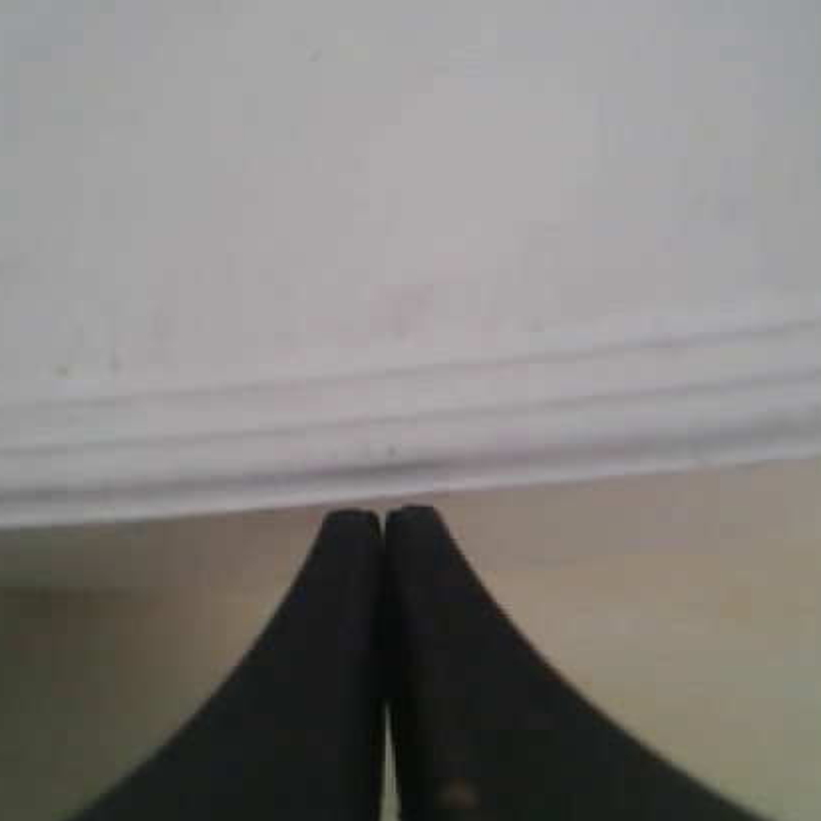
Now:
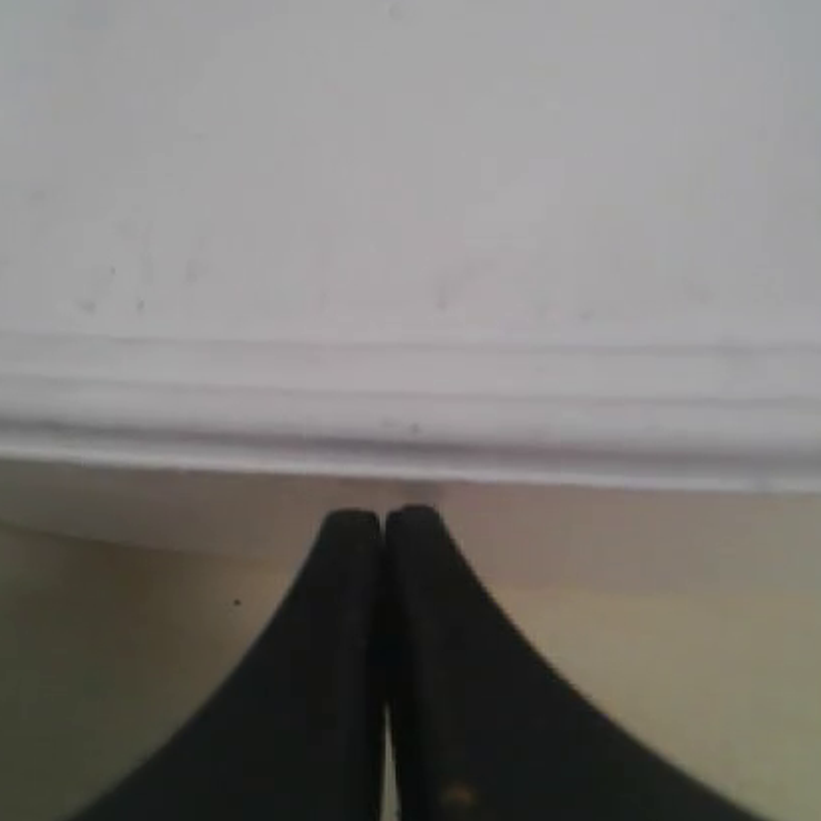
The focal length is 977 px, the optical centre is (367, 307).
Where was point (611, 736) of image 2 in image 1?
on the gripper
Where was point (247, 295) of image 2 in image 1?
[175, 149]
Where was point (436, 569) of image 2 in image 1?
on the gripper
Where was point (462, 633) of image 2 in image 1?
on the gripper
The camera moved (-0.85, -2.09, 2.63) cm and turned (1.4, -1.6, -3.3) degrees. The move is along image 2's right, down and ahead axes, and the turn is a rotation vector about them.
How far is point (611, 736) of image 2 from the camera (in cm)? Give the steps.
Match in image 1: it moves with the camera, so can't triangulate
Depth ~ 7.1 cm
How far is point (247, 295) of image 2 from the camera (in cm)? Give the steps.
Match in image 1: (175, 149)
Lens distortion: small
With the camera's turn undone = (175, 149) rotated by (-1.4, 1.6, 3.3) degrees = (212, 164)
Parallax in y = 164 - 295 = -131 px
Pixels from centre = 164 - 307 = -143 px
Depth = (focal length * move down - pixels from centre * move ahead) / parallax = (977 * (-2.09) - (-143) * 2.63) / (-131) = (-2041.93 - (-376.09)) / (-131) = -1665.84 / (-131) = 12.7 cm
